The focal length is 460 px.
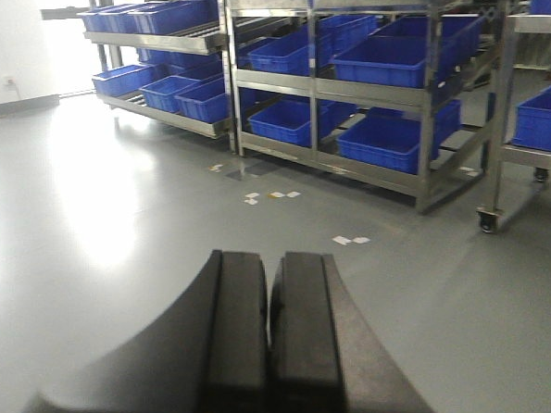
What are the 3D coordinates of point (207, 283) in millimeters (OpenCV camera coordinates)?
(-14, 16, 98)

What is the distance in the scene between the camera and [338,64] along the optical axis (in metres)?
2.117

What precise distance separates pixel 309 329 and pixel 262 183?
2471 millimetres

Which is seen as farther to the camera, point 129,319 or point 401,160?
point 401,160

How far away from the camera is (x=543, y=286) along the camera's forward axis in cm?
164.8

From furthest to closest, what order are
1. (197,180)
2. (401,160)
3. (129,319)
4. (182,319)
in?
(197,180), (401,160), (129,319), (182,319)

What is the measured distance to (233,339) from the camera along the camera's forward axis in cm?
8.3

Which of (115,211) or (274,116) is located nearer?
(115,211)

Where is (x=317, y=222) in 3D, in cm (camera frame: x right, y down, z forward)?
(19.1, 7.4, 212.7)

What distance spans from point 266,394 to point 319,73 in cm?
227.8

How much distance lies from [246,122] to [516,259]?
1660 mm

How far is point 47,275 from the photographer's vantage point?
6.074 feet

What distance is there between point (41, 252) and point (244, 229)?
2.961 feet

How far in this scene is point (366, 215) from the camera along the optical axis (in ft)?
7.082

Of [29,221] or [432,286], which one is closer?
[432,286]

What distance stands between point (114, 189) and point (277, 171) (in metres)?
0.947

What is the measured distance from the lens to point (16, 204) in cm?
250.1

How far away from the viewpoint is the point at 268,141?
2717 millimetres

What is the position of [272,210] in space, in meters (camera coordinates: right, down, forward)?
(-0.014, 0.020, 2.268)

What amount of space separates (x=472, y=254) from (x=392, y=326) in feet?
1.814

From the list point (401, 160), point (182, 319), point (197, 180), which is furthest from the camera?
point (197, 180)

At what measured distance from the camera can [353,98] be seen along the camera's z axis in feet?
6.876

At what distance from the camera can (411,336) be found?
1.460m
